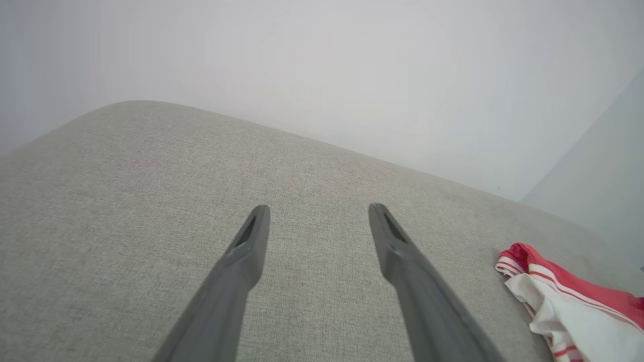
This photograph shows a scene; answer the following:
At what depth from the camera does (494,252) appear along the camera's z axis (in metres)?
0.303

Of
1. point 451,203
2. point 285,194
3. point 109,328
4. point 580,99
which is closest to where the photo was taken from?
point 109,328

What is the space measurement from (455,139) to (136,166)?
659 millimetres

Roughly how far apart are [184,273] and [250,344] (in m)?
0.070

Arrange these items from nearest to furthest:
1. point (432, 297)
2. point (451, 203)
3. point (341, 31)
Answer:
point (432, 297)
point (451, 203)
point (341, 31)

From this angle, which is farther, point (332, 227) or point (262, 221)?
point (332, 227)

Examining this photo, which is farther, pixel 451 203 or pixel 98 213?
pixel 451 203

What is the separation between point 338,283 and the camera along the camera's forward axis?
0.205 metres

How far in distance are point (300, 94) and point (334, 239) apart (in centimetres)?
40.5

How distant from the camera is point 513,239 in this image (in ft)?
1.132

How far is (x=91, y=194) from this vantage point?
20.7 cm

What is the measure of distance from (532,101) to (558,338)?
1.927ft

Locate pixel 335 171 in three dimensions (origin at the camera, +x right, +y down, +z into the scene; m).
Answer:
(0.016, -0.023, 0.350)

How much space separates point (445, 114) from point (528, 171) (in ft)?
1.118

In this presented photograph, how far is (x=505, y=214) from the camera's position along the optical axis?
1.352ft

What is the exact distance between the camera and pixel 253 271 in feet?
0.261

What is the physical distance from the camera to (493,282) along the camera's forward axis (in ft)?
0.853

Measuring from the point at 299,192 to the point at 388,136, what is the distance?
40.2 centimetres

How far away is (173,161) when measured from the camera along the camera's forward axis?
0.888 ft

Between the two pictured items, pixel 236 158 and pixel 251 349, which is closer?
pixel 251 349

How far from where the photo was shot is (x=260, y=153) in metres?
0.333

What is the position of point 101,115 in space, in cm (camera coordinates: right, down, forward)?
(-31.0, -10.0, 33.0)

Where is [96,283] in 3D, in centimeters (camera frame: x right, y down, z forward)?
(-15.0, 6.3, 15.3)
